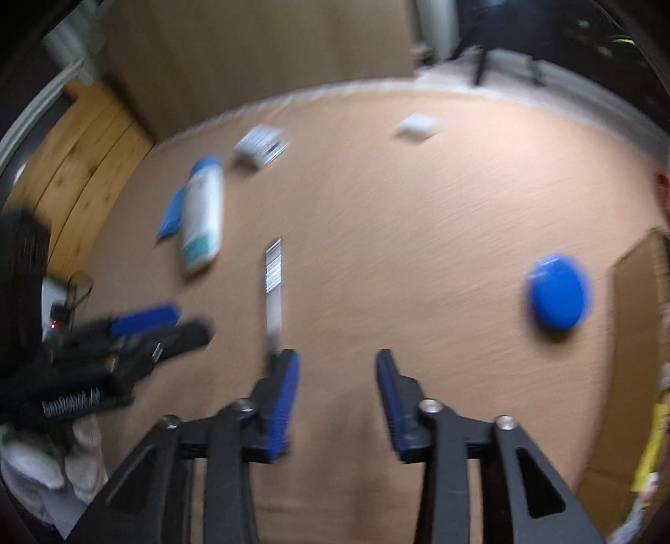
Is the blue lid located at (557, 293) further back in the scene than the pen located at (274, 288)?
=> nope
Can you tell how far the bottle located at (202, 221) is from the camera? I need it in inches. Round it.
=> Depth: 8 in.
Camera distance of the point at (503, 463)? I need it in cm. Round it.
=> Approximately 5 cm.
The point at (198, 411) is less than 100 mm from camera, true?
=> nope
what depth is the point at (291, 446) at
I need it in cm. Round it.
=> Looks like 13 cm.
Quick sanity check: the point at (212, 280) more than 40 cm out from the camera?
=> nope
